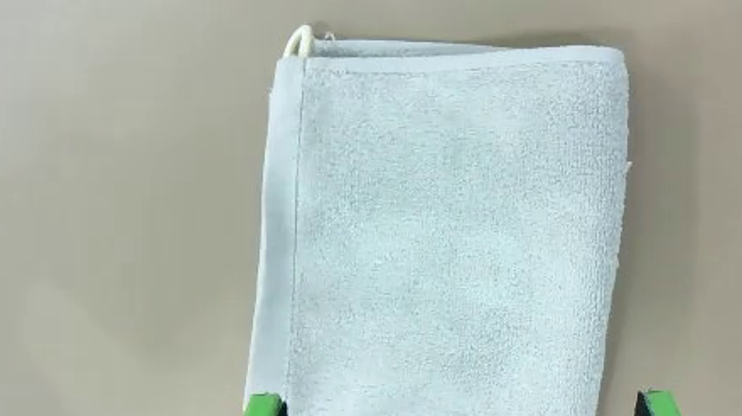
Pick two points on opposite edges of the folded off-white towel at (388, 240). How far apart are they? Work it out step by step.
True size ≈ 16.2 cm
Edge pixels: (261, 230), (618, 260)
Size in pixels = √((618 - 261)² + (260 - 230)²) = 358 px
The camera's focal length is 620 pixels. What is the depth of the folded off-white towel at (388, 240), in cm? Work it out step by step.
Distance = focal length · true size / size in pixels = 620 · 16.2 / 358 = 28.1 cm
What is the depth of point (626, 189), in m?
0.278
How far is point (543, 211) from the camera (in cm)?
25.8
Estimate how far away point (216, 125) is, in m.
0.328
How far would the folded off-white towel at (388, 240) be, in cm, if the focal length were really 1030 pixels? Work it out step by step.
Distance = focal length · true size / size in pixels = 1030 · 16.2 / 358 = 46.6 cm
